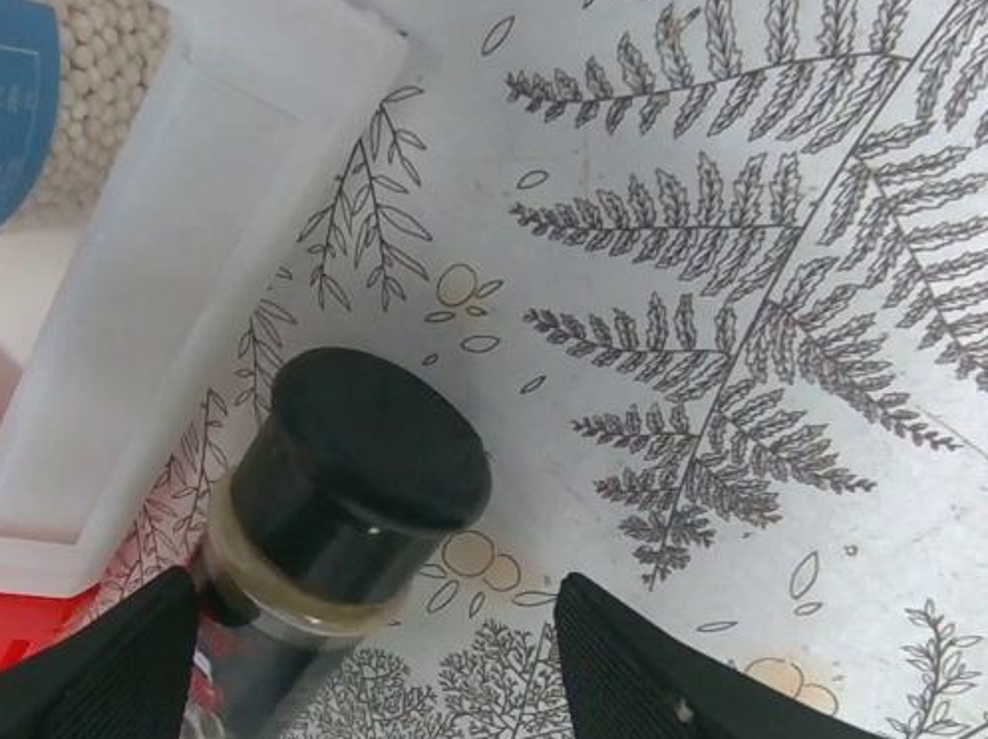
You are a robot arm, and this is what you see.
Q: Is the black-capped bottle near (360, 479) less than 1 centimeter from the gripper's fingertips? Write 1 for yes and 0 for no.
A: 0
